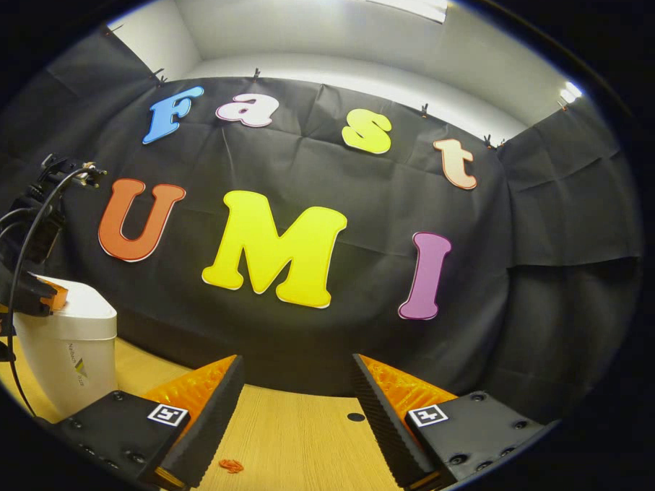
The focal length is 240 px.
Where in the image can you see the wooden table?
(297, 438)

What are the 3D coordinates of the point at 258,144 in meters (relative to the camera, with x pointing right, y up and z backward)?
(-0.234, 0.414, -0.722)

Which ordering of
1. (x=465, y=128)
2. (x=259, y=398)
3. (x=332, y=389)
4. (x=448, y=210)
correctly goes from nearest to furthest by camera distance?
1. (x=259, y=398)
2. (x=332, y=389)
3. (x=448, y=210)
4. (x=465, y=128)

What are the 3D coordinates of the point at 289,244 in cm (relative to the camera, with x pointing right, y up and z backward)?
(-10.7, 0.4, -64.3)

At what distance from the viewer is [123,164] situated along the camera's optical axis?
61.8 cm

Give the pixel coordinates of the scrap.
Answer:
(230,465)

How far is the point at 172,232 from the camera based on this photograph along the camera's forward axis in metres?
0.585

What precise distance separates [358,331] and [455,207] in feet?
1.982

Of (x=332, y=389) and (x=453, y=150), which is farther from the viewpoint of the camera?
(x=453, y=150)

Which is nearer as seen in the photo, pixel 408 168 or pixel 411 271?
pixel 411 271

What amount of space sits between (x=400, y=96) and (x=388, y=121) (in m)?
0.385

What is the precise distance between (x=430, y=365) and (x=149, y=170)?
1.302m

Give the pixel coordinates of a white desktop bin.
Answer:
[73,352]

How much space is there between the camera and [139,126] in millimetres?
669

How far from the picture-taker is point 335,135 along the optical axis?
2.600 feet

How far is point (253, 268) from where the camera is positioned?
2.002 feet

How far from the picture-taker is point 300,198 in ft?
2.263

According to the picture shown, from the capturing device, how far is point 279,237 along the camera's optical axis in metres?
0.645

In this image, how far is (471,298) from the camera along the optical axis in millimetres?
692

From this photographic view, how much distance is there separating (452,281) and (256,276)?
0.628 m
